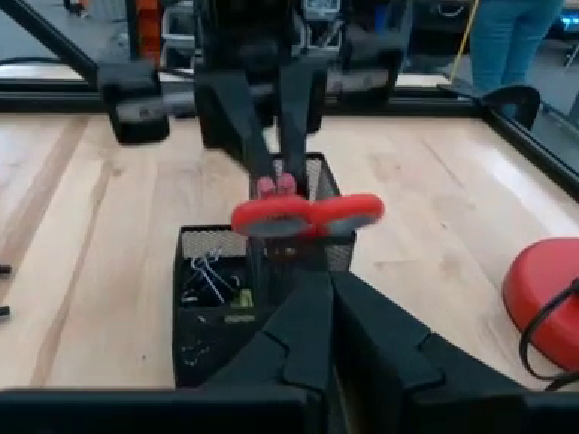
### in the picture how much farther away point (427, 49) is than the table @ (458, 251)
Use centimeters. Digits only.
241.3

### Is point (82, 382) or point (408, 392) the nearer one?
point (408, 392)

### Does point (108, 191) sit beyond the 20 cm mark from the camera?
Yes.

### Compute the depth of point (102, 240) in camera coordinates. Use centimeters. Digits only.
40.0

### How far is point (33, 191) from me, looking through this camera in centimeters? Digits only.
45.1

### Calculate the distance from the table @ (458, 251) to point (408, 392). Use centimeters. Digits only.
39.5

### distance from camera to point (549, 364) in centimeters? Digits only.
33.0

